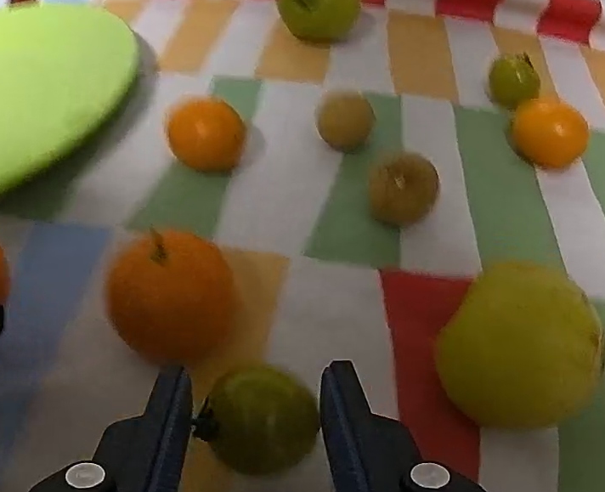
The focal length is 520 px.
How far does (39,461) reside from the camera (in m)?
0.135

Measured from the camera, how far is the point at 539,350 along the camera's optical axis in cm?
12.2

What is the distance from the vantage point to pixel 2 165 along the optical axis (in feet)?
0.656

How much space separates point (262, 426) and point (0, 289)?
0.084 metres

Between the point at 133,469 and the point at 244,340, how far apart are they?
0.302ft

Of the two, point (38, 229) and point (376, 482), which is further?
point (38, 229)

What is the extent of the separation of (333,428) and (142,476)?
0.130ft

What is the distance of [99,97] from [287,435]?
0.184 meters

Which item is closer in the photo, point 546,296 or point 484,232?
point 546,296

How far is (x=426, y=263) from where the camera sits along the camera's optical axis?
0.191 meters

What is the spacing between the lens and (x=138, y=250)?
0.148 m

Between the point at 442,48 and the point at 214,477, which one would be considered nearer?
the point at 214,477

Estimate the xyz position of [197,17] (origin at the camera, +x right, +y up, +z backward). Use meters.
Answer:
(-0.067, 0.150, -0.316)

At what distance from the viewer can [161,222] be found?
0.199 meters

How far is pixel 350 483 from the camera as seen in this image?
0.267 feet

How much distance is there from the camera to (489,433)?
0.485ft

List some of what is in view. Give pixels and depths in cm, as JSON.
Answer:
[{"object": "yellow-green fruit", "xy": [521, 345], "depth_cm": 12.4}, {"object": "small green fruit", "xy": [262, 419], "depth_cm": 11.1}]

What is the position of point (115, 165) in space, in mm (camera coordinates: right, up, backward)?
(-83, 36, -220)
